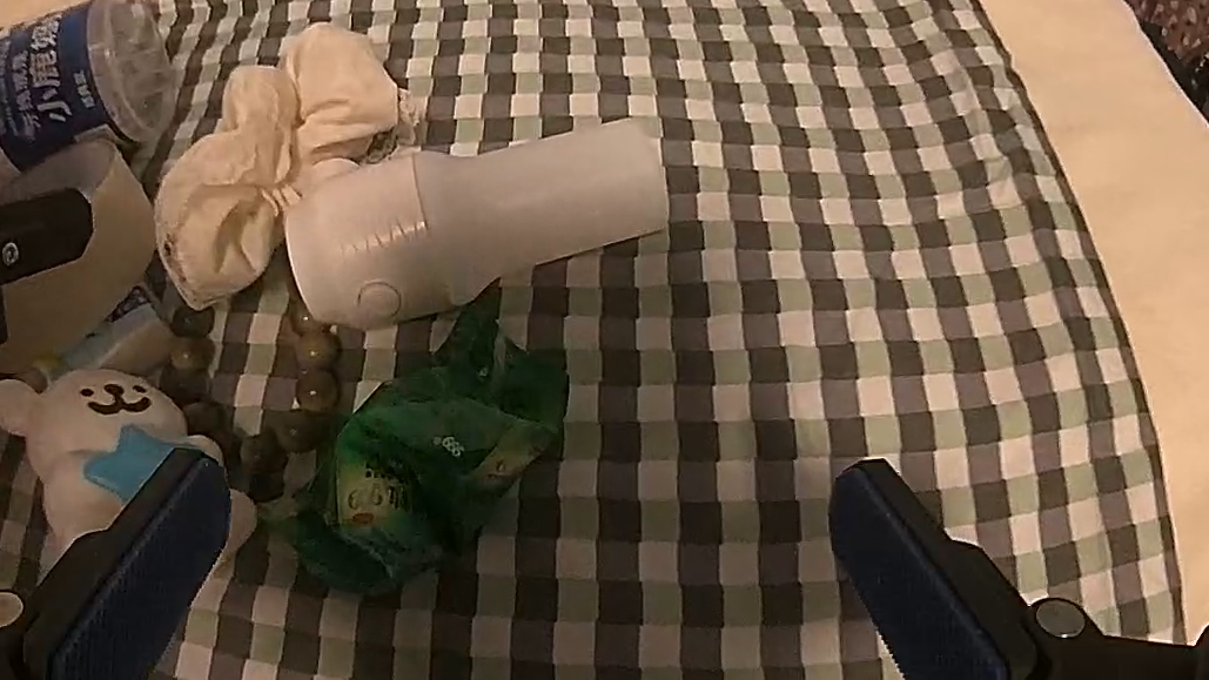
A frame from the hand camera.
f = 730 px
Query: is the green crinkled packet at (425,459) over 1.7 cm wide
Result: yep
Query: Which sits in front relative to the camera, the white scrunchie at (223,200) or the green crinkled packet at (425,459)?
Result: the green crinkled packet
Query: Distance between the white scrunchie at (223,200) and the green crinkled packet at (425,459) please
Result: ~85 mm
